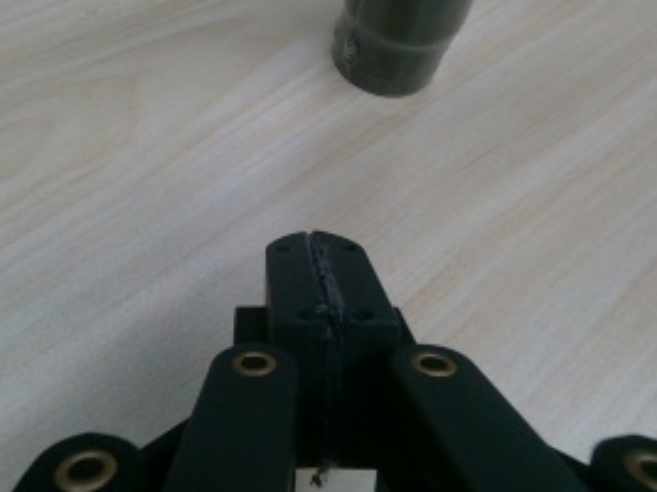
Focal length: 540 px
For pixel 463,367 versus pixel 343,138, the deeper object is pixel 343,138.
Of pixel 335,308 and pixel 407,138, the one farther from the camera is pixel 407,138.
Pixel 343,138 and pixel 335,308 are 4 inches apart.
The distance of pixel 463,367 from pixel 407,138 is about 5 inches.
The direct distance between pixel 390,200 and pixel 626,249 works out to 3 inches.
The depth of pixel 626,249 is 7 inches.
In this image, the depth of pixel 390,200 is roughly 7 inches.
